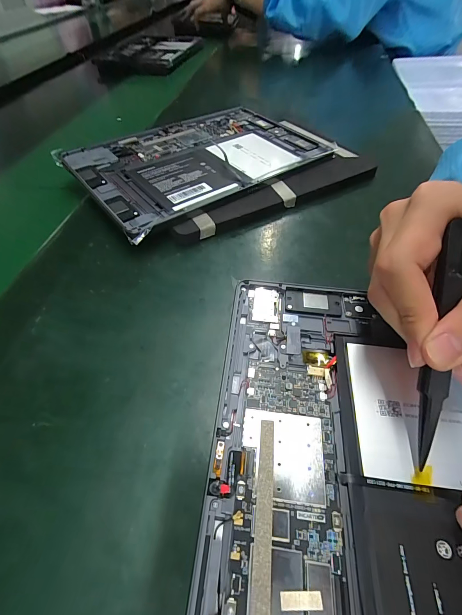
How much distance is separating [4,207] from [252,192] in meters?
0.702

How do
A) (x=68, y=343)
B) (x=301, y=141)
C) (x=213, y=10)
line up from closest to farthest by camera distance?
(x=68, y=343)
(x=301, y=141)
(x=213, y=10)

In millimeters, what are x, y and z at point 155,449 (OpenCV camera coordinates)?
(-40, 75, 157)

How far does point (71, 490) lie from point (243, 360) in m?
0.106

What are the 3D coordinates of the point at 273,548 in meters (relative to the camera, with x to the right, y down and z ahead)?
(0.017, 0.097, 0.120)

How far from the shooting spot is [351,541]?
123 millimetres

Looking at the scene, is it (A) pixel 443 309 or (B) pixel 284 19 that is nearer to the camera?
(A) pixel 443 309

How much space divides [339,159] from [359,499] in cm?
33.9

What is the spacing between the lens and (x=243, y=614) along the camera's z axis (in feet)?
0.357

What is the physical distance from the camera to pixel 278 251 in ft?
0.847

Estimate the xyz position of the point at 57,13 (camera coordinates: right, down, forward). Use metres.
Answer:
(-0.835, -1.416, 1.446)

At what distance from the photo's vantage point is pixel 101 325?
0.678 feet

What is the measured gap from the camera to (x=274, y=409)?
157mm

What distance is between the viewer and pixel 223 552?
120 mm

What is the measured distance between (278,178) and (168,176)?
11.2 centimetres

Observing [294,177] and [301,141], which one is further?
[301,141]

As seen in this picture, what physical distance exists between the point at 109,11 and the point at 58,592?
7.101ft

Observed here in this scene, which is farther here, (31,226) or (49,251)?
(31,226)

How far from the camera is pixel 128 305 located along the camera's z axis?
0.219 metres

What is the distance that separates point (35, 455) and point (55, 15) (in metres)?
2.150

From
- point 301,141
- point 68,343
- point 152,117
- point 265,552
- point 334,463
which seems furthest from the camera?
point 152,117

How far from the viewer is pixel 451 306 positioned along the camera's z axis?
0.133 meters

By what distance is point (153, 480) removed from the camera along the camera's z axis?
0.487 feet
